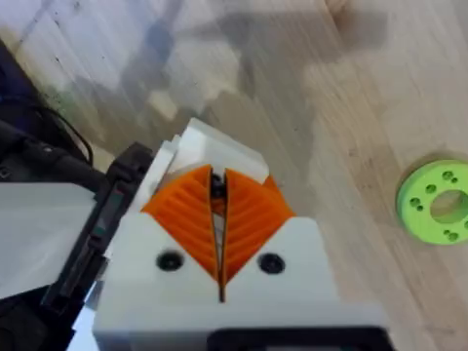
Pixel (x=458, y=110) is 0 centimeters above the table.
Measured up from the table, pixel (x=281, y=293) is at 28 centimeters.
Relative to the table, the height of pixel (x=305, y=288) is 28 centimeters.
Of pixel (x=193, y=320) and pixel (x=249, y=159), pixel (x=249, y=159) is lower.
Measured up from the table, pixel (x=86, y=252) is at 20 centimeters.
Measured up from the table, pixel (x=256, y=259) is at 27 centimeters.
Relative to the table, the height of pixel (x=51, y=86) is 0 centimeters.
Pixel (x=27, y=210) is 23 centimeters above the table.
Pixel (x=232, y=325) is 30 centimeters above the table.
